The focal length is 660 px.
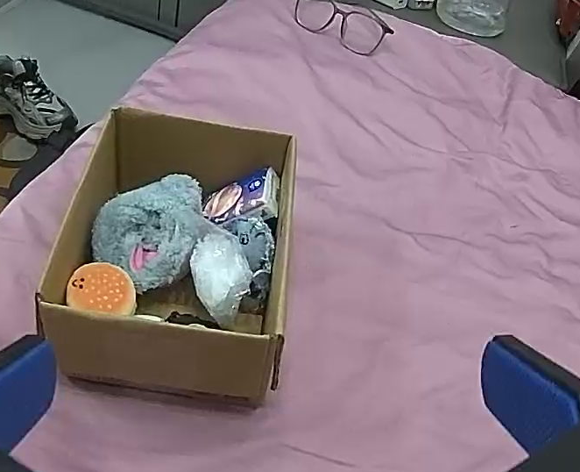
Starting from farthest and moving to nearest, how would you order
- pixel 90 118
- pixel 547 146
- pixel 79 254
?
pixel 90 118
pixel 547 146
pixel 79 254

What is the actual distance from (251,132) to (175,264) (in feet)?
0.418

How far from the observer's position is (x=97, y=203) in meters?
0.520

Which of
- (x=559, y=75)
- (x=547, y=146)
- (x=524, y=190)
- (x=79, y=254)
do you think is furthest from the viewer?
(x=559, y=75)

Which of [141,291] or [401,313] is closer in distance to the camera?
[141,291]

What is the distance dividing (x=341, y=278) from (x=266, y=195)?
0.330 ft

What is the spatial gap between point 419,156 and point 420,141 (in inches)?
0.97

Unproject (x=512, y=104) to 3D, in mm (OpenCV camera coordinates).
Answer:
(281, -161, 775)

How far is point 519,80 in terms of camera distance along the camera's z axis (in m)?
0.807

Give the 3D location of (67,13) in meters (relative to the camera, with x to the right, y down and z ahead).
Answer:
(-0.622, -0.613, 1.672)

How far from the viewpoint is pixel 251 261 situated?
1.636 feet

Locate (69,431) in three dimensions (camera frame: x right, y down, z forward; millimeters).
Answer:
(-153, 139, 427)

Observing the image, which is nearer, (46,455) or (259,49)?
(46,455)

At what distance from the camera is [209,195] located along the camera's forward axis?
1.888 ft

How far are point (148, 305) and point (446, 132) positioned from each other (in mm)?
404

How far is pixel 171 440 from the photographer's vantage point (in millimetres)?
436

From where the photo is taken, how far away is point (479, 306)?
55.0cm

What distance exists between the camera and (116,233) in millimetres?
476

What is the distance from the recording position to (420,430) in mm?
462

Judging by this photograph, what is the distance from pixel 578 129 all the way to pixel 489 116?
12.5 centimetres

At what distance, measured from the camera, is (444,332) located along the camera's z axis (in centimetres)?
52.7

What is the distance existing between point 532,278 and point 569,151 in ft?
0.773

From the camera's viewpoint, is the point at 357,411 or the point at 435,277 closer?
the point at 357,411
